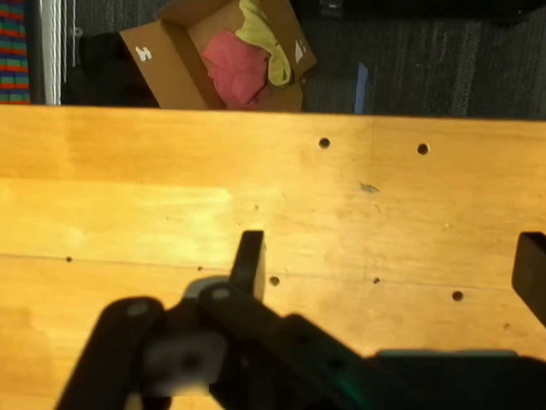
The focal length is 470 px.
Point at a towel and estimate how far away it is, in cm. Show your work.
Location: (254, 32)
Endpoints: (239, 2), (281, 85)
Size in pixels = √((281 − 239)² + (85 − 2)²) = 93 px
Real size ≈ 25.5 cm
Distance = focal length × real size / size in pixels = 470 × 25.5 / 93 = 128.9 cm
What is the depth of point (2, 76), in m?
1.166
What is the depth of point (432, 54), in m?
1.277
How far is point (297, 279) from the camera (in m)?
0.424
